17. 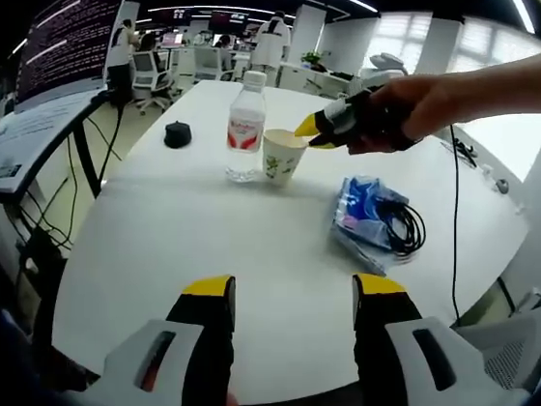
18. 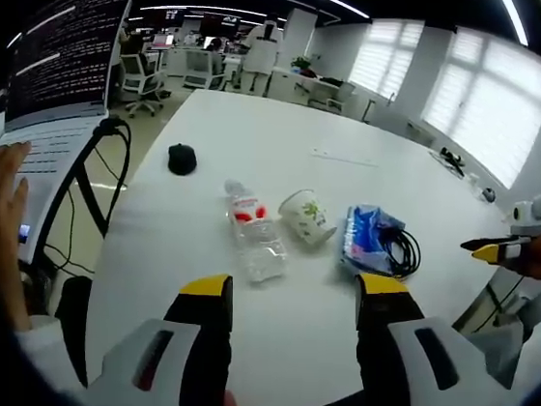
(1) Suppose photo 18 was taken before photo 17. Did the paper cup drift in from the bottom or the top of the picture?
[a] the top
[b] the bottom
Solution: [b]
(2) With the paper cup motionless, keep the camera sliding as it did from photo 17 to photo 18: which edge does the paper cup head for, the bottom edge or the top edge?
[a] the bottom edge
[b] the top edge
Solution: [a]
